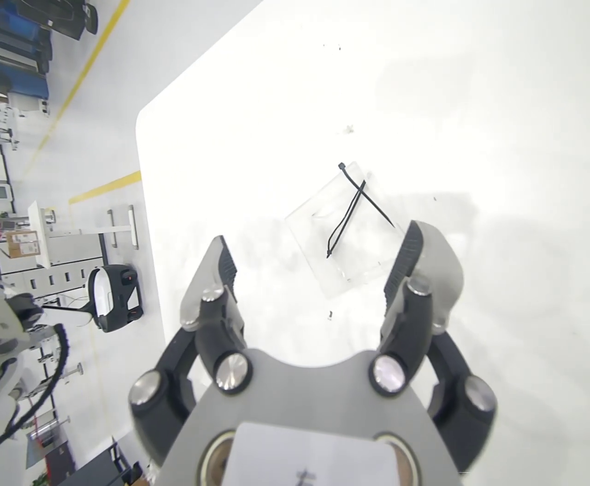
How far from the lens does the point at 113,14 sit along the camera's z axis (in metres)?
2.062

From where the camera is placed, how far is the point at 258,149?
0.282 m

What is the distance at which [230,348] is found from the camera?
6.6 centimetres

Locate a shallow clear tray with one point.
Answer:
(309, 230)

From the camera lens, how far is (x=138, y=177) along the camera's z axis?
2.121 meters

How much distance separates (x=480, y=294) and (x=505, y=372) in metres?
0.062

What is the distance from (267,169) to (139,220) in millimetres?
2664

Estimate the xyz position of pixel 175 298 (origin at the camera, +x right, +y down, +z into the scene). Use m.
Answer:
(-0.301, 0.156, 0.450)

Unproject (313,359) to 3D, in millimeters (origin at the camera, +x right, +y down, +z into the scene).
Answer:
(1, 171, 263)

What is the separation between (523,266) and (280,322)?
267 mm

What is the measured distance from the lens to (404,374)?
6.0 cm

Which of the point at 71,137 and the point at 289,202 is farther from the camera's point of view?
the point at 71,137

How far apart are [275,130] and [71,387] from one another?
263.39 inches

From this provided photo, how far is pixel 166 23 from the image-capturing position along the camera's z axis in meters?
1.585

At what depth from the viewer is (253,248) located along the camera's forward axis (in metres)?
0.305

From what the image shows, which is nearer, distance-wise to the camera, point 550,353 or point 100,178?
point 550,353

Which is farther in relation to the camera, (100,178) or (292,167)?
(100,178)

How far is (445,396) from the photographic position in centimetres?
6.6
